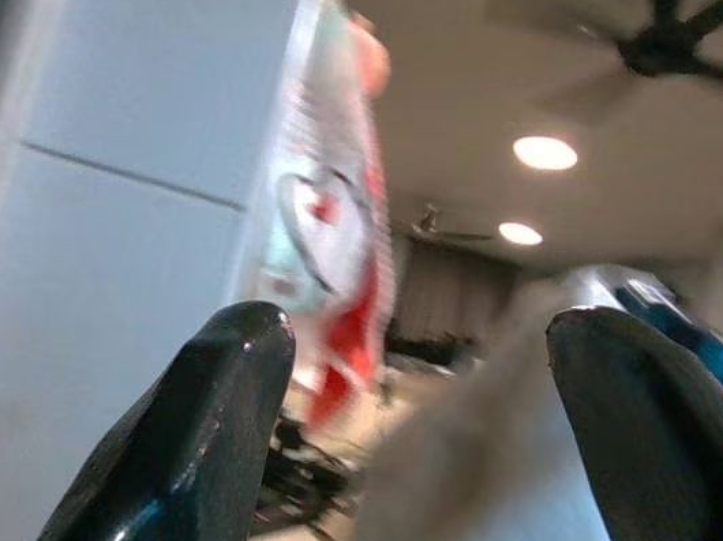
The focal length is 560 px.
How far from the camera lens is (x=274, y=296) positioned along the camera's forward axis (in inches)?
16.45

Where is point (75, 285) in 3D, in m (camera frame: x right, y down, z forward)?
(-0.154, 0.008, 0.302)

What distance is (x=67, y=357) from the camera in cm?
29.5

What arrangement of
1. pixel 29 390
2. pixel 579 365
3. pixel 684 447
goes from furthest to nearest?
pixel 29 390
pixel 579 365
pixel 684 447

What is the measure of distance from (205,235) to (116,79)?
10.2 centimetres

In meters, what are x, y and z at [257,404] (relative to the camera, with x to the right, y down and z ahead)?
(-0.015, 0.020, 0.083)

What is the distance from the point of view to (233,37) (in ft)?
1.136

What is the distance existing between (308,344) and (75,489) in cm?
42.3

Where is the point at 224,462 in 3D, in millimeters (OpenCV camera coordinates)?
(-17, 24, 69)

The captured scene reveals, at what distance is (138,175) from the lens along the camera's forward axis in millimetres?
322

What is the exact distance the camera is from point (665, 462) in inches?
2.61

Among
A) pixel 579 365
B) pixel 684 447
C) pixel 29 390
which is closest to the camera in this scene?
pixel 684 447

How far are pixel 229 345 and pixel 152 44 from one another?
1.012 ft

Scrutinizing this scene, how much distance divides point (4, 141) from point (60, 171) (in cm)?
2.9

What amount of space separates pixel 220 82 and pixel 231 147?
4.1cm

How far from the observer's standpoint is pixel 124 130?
0.321 meters

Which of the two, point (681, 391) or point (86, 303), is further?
point (86, 303)

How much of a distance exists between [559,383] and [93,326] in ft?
0.886

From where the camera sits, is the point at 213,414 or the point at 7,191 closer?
the point at 213,414

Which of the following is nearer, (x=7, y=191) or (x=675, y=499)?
(x=675, y=499)

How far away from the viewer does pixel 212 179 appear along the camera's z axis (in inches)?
13.27

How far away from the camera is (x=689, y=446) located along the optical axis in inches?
2.48

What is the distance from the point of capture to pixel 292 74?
1.190 feet
